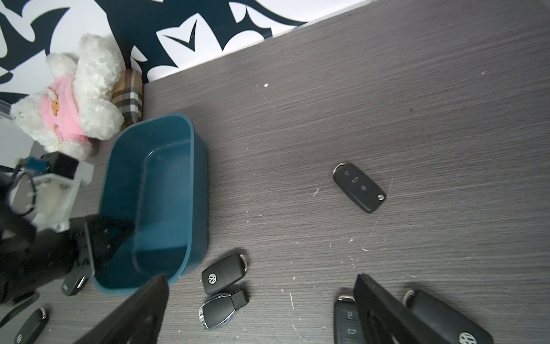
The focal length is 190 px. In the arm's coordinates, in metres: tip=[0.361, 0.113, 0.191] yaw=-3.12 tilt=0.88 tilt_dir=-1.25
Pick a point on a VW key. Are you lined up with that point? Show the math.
VW key: pixel (224, 273)
Where the gripper would land if lowered straight down: (314, 264)
Offset right in the picture ≈ -0.123 m
Offset up in the picture ≈ -0.014 m
Picture right, in the arm's axes = (cos(yaw), sin(yaw)) = (cos(-3.12), sin(-3.12)) = (-1.000, -0.022)
Picture up, in the arm's axes = (-sin(yaw), cos(yaw)) = (0.022, -1.000)
Move = offset right × picture right + offset up × picture up = -0.123 × (-1.000, -0.022) + (-0.014) × (0.022, -1.000) = (0.123, 0.017) m
Goal = tip + move = (0.361, 0.113) + (0.123, 0.017) = (0.484, 0.130) m
Length of the move = √(0.123² + 0.017²) = 0.124 m
Lined up (within 0.02 m)? 0.124 ≥ 0.02, so no
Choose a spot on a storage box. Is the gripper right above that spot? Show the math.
Storage box: pixel (167, 190)
Where the gripper would land if lowered straight down: (314, 264)
Offset right in the picture ≈ -0.257 m
Offset up in the picture ≈ 0.111 m
Picture right, in the arm's axes = (cos(yaw), sin(yaw)) = (cos(-3.12), sin(-3.12)) = (-1.000, -0.022)
Picture up, in the arm's axes = (-sin(yaw), cos(yaw)) = (0.022, -1.000)
Move = offset right × picture right + offset up × picture up = -0.257 × (-1.000, -0.022) + 0.111 × (0.022, -1.000) = (0.259, -0.105) m
Goal = tip + move = (0.361, 0.113) + (0.259, -0.105) = (0.620, 0.008) m
Length of the move = √(0.259² + (-0.105)²) = 0.279 m
Lined up (within 0.02 m)? 0.279 ≥ 0.02, so no
